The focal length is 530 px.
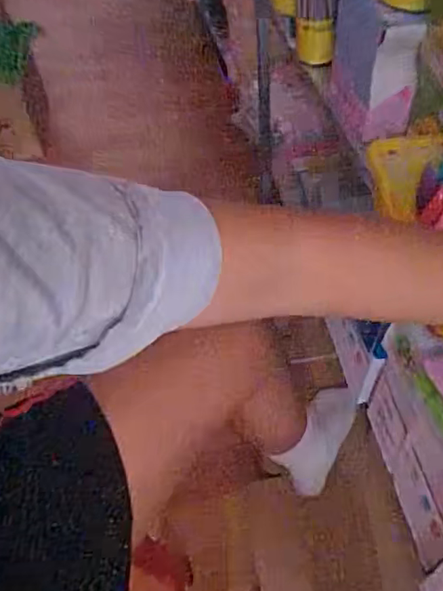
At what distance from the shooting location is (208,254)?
0.244 meters

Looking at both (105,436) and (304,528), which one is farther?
(304,528)

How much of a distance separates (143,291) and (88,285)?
0.022 metres

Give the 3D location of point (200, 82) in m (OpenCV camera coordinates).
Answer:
(-0.045, -0.495, 1.205)

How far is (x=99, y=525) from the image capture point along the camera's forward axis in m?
0.496

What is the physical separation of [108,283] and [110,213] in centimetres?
2.8

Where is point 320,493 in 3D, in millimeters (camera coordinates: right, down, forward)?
(160, 306, 853)

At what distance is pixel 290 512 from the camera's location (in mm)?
869

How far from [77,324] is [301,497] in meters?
0.732

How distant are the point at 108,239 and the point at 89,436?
322 mm

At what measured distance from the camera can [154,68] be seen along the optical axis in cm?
120.4

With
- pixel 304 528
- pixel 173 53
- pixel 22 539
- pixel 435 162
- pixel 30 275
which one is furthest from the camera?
pixel 173 53

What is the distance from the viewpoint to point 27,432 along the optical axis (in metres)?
0.482

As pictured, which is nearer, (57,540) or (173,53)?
(57,540)

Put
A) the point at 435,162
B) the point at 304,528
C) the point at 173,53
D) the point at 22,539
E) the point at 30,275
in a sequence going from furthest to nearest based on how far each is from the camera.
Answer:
the point at 173,53
the point at 304,528
the point at 435,162
the point at 22,539
the point at 30,275

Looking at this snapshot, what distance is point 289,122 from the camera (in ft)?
3.406

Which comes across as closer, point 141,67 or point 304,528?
point 304,528

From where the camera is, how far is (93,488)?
497mm

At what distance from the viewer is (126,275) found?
0.225 m

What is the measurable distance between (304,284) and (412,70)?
35.7 cm

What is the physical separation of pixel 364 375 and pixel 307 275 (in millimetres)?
528

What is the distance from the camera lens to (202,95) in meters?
1.207

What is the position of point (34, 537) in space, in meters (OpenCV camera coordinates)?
(-0.142, 0.188, 0.466)
